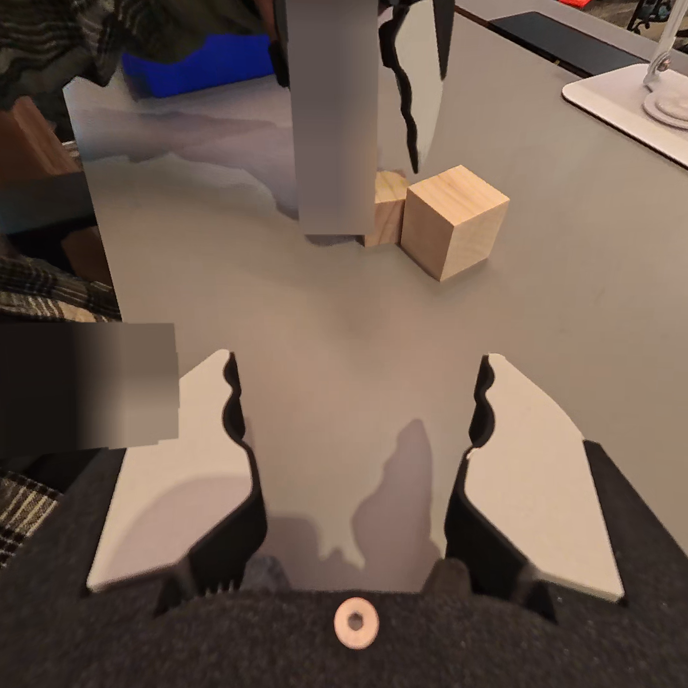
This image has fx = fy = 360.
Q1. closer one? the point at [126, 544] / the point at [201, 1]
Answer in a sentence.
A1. The point at [126, 544] is closest.

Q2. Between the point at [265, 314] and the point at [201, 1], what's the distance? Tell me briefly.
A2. Just about 8.3 inches.

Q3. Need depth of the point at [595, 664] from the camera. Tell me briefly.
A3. Around 1.6 inches.

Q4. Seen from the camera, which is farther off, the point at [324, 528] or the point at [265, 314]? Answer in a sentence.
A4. It would be the point at [265, 314].

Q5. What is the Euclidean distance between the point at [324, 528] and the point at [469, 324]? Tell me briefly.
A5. roughly 6.5 inches

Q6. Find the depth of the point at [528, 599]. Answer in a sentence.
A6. It's roughly 2.2 inches from the lens.

